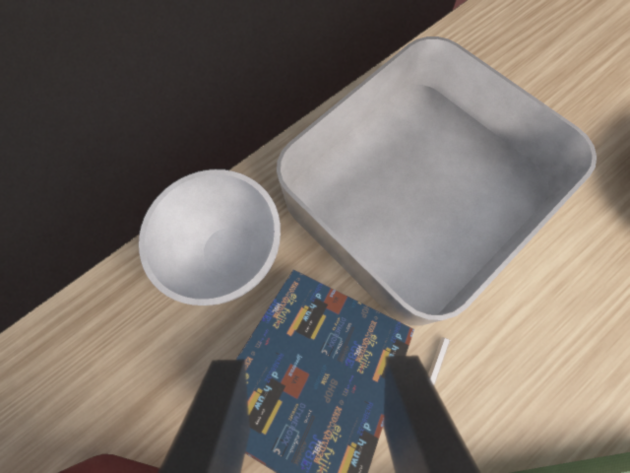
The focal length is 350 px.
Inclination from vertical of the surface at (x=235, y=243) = 90 degrees
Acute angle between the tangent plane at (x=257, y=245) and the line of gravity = 43 degrees
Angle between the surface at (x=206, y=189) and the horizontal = 67 degrees
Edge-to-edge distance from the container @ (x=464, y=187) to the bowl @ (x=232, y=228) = 1 cm
